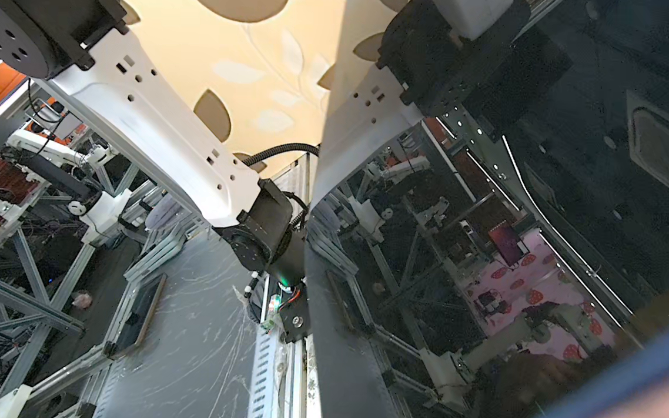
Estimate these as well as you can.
Of the spot at 114,7 and the spot at 79,395, which is a longer way from the camera? Use a full sentence.
Seen from the camera, of the spot at 114,7 and the spot at 79,395 the further one is the spot at 79,395.
How far away does the spot at 24,57 sit from the point where this was shot? Use a full sentence.
The distance from the camera to the spot at 24,57 is 317 mm.
Give me the range from the camera to the spot at 84,404. Tell me briefly.
The spot at 84,404 sits 692 mm from the camera.
Please tell me the depth of the spot at 160,357 as seen from the camera. Use a full sentence.
From the viewpoint of this photo, the spot at 160,357 is 671 mm away.
What distance is the spot at 129,119 from the camera at? Use a full sentence.
Along the camera's viewing axis, the spot at 129,119 is 360 mm out.
